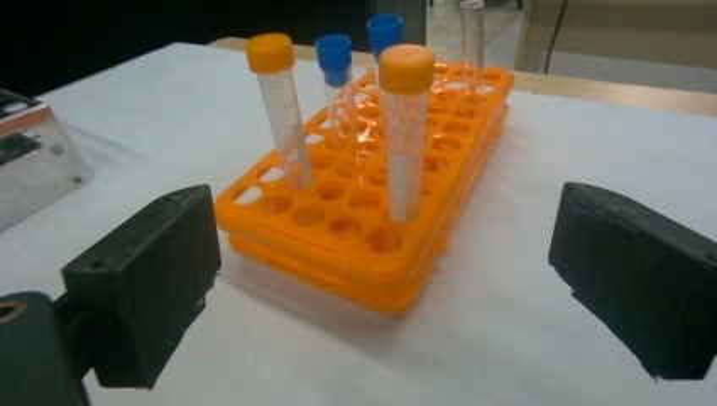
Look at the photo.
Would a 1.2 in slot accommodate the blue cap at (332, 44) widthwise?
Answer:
Yes
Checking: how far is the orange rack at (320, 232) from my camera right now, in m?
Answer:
About 0.19 m
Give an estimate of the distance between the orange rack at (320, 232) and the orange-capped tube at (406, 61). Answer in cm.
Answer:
About 9 cm
